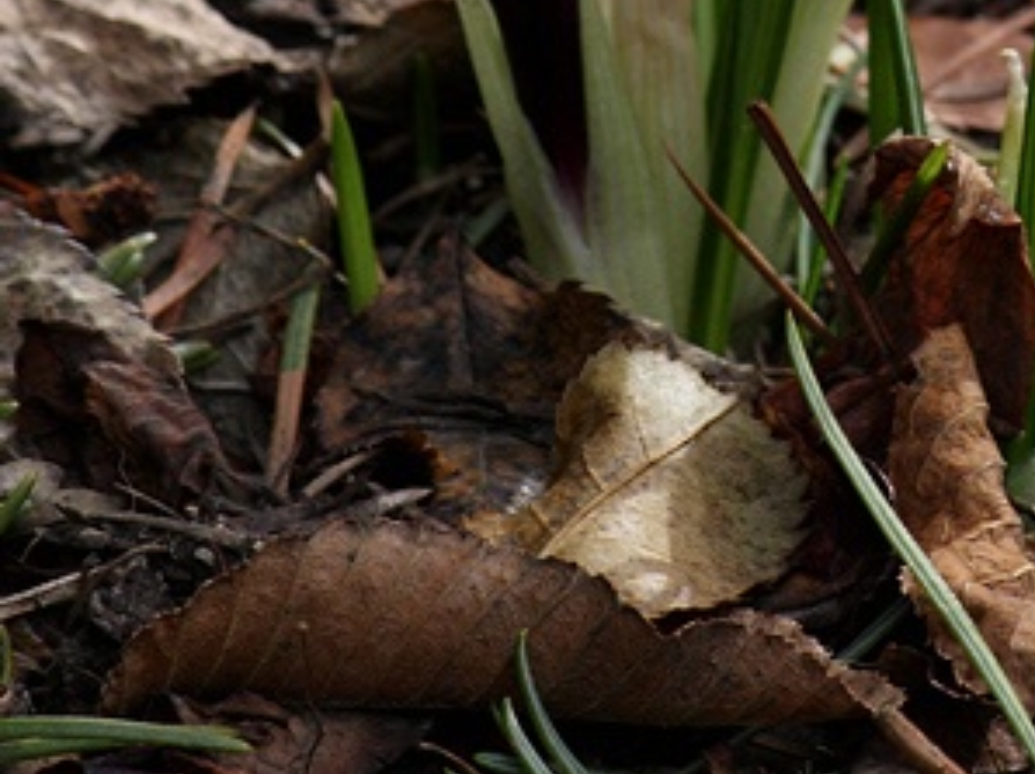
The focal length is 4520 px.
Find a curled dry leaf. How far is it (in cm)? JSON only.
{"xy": [467, 636], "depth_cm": 31.8}
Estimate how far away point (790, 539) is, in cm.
33.3
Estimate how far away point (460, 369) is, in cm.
35.2
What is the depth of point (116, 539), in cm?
33.1
